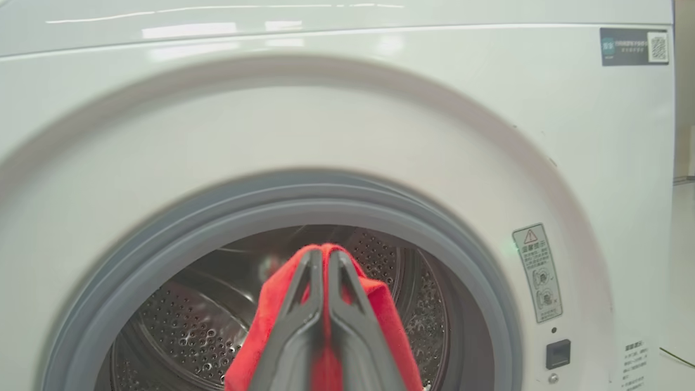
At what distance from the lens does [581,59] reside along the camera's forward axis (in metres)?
0.221

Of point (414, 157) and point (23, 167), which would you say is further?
point (414, 157)

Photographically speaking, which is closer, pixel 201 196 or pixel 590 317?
pixel 201 196

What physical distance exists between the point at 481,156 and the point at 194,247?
0.182 m

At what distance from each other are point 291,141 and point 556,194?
7.07 inches

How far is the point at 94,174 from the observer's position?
0.166m

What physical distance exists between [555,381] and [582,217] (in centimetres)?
13.3

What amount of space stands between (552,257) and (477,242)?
65mm

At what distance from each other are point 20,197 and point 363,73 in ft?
0.618

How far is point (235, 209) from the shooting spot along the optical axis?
0.190 meters

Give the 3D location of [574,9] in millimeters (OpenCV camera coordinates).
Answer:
(137, -113, 214)

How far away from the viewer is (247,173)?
0.189 meters

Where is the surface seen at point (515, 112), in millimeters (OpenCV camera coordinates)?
(101, -50, 215)

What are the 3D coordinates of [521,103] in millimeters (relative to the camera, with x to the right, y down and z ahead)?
(105, -55, 214)

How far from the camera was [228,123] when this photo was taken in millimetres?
181

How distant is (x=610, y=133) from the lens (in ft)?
0.770

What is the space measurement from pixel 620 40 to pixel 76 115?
31.9 cm

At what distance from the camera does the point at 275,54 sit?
0.575 ft

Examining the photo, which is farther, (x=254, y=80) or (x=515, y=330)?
(x=515, y=330)

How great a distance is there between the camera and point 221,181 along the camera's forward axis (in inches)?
7.33

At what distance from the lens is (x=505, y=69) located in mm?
208
